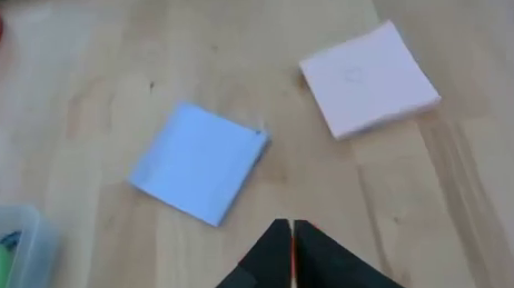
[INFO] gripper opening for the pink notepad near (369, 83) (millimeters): 74
